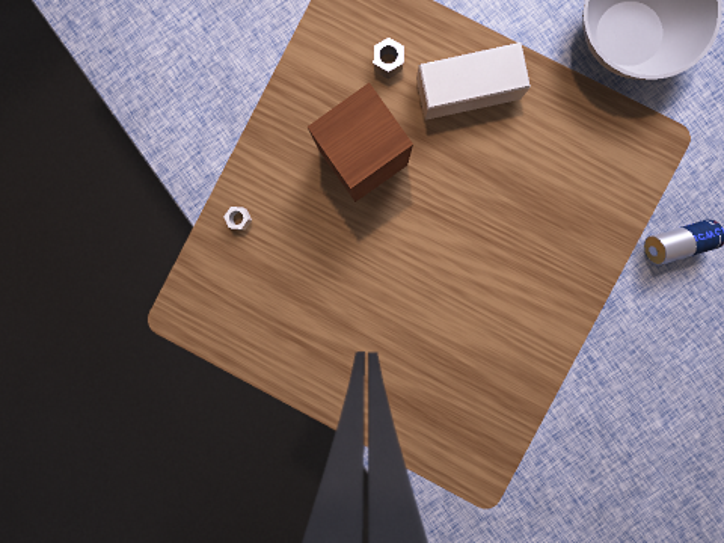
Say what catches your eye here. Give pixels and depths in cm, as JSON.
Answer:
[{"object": "battery", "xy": [684, 242], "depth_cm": 31.9}, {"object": "bowl", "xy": [650, 35], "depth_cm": 34.2}, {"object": "block", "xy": [472, 80], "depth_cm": 32.7}, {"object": "nut", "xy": [231, 217], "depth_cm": 35.7}, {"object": "cube", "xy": [362, 142], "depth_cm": 29.8}]

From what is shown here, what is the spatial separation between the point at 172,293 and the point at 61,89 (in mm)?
1101

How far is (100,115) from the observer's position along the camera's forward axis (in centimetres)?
108.1

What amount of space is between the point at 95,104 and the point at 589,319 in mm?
1285

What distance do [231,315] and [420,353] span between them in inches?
6.90

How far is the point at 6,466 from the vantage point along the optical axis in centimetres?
108.8

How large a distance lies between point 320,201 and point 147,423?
1.02 meters

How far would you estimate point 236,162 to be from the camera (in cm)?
36.1

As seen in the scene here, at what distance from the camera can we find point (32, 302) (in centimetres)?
108.7

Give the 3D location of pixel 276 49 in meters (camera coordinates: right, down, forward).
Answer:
(-0.078, -0.203, 0.360)

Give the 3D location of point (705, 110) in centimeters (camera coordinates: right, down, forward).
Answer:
(30.3, -14.2, 34.4)

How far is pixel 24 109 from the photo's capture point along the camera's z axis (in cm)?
109.0

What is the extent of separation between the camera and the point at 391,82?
356mm

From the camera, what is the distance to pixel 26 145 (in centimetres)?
108.9

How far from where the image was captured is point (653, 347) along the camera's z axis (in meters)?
0.34
